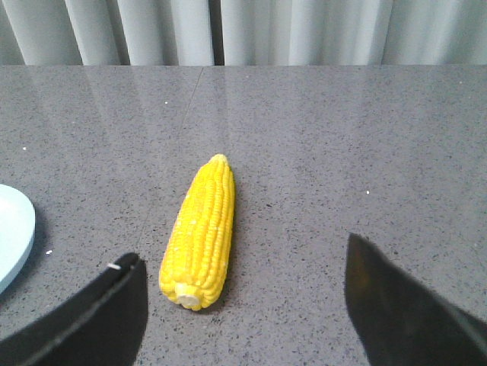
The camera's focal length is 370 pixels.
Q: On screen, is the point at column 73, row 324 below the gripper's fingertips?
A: Yes.
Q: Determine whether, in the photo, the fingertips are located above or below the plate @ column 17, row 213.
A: Below.
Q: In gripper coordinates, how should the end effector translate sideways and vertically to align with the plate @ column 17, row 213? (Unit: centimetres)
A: Left: 22.3 centimetres, then down: 9.5 centimetres.
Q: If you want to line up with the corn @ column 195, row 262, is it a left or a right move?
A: Left.
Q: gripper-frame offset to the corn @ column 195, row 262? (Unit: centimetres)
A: Left: 3.8 centimetres, then down: 8.7 centimetres, then forward: 13.8 centimetres.
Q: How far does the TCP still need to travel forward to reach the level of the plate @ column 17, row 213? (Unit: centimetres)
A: 23.3 centimetres.
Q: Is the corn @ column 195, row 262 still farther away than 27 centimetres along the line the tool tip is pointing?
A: No.
